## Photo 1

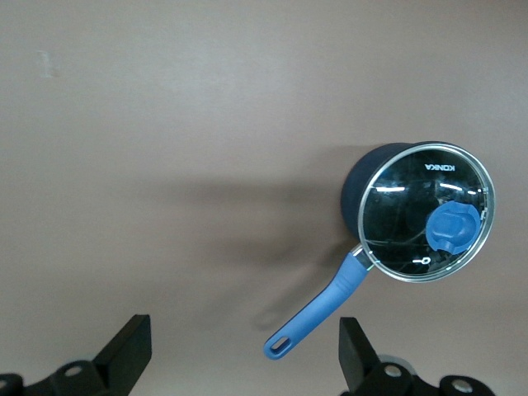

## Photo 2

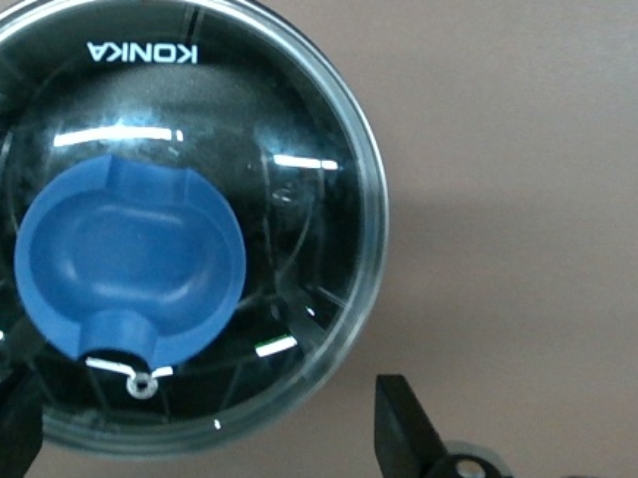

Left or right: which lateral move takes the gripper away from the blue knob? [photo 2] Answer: right
